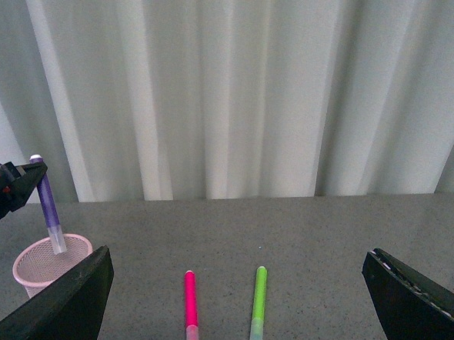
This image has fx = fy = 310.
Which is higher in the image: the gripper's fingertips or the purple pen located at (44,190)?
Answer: In the image, the purple pen located at (44,190) appears higher than the gripper's fingertips.
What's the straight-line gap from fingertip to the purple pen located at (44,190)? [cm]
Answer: Close to 33.8 centimetres.
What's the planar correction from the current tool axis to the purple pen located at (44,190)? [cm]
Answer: Move 20.6 centimetres left and 11.7 centimetres down.
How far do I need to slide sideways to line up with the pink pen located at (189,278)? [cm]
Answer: Probably 3.6 centimetres left.
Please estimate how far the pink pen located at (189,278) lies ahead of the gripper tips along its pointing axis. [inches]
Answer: Roughly 10.0 inches.
